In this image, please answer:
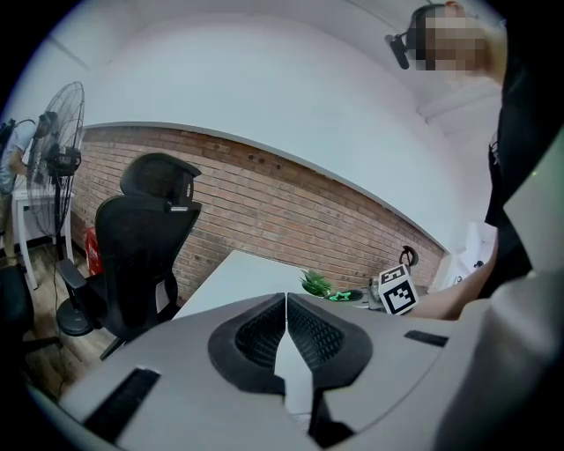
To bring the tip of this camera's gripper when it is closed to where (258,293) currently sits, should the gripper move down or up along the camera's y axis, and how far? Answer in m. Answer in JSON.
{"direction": "down", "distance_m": 0.228}

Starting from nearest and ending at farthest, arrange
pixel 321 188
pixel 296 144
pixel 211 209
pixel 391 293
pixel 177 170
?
1. pixel 391 293
2. pixel 177 170
3. pixel 296 144
4. pixel 211 209
5. pixel 321 188

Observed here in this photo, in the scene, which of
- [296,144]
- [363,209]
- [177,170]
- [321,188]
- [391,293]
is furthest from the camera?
[363,209]

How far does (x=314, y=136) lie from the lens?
2.383ft

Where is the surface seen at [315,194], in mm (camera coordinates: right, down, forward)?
(234, -228, 918)

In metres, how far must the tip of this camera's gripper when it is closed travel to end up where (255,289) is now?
0.495

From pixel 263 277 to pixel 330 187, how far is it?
2.507ft

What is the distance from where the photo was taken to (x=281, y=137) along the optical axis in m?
0.702

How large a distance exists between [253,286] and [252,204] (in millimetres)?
520

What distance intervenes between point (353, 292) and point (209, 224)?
0.886m

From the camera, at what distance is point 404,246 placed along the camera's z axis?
88.8 cm

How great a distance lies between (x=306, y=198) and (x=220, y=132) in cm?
69.8

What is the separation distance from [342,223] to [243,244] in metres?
0.753

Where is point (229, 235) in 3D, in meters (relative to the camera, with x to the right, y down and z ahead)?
(-0.362, 0.064, 0.863)

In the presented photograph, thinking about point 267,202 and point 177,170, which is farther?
point 267,202

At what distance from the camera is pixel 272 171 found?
33.49 inches

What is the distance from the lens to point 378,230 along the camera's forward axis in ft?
3.467

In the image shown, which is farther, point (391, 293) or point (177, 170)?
point (177, 170)

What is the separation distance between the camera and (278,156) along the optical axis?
2.758 ft

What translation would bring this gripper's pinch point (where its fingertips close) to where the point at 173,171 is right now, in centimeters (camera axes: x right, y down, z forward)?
(-38.0, -24.0, 24.7)

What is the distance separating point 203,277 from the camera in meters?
0.871

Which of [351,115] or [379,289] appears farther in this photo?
[351,115]

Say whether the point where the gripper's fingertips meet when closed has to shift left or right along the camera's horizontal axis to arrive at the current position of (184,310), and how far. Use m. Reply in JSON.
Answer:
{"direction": "left", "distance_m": 0.290}

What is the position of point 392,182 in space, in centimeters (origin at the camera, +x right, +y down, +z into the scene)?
(87.7, -34.8, 86.1)

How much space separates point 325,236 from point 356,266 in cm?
44.2

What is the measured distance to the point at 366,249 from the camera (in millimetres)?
1060

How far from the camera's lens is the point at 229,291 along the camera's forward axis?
0.463 metres
